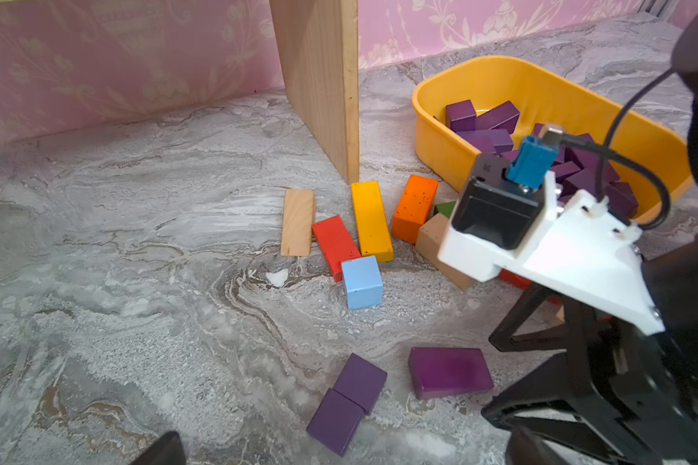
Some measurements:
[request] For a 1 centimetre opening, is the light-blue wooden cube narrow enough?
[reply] nope
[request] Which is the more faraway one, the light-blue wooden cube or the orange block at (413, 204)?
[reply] orange block
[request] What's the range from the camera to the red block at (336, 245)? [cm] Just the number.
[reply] 30.8
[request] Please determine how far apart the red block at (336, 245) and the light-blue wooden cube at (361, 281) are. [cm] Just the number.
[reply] 5.4
